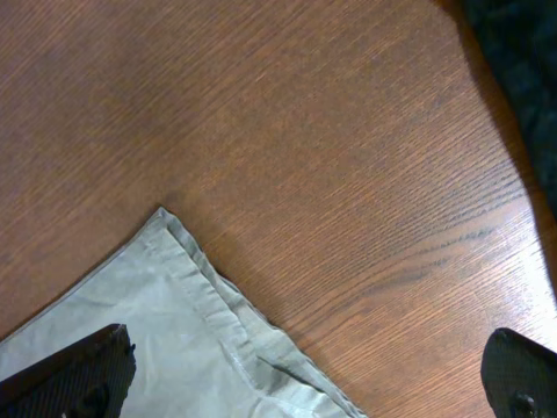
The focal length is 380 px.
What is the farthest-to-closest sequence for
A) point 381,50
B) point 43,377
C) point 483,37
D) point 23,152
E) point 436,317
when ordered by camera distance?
1. point 23,152
2. point 436,317
3. point 381,50
4. point 483,37
5. point 43,377

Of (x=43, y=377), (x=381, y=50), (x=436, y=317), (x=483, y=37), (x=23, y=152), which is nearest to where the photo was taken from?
(x=43, y=377)

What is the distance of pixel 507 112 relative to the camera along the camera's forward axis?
0.22 m

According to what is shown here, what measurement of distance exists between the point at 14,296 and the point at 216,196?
0.18 meters

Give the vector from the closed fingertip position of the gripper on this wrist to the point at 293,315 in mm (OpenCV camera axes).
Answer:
(4, 42, 176)

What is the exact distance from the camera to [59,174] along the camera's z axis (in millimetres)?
282

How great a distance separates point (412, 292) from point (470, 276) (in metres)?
0.04

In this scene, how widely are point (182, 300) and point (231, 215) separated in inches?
2.93

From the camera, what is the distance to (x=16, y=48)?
0.890 feet

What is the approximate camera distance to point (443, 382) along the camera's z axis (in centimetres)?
26.0

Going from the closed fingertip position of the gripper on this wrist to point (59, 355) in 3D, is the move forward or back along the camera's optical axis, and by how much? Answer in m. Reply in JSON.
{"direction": "back", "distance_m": 0.018}

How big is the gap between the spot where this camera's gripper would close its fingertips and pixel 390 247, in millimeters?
171

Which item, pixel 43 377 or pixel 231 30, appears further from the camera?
pixel 231 30

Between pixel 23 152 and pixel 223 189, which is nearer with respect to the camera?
pixel 223 189

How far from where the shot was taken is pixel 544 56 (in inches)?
7.57

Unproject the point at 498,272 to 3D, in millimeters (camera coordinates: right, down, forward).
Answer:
(148, 42, 241)

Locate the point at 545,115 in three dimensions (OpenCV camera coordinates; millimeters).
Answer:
(155, -54, 205)

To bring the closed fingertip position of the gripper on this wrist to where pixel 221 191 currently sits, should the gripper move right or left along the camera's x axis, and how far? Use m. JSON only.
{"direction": "left", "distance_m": 0.046}

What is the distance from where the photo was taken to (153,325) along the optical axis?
0.953ft

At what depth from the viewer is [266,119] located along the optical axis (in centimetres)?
25.0

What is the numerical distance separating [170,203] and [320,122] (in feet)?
0.39

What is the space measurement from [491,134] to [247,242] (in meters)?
0.18

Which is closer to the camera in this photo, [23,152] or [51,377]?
[51,377]

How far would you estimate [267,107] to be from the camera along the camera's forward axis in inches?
9.80

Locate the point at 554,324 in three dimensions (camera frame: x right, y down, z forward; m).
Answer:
(0.187, 0.079, 0.240)

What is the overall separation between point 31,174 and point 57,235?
1.85 inches

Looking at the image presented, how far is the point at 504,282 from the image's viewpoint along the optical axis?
242 millimetres
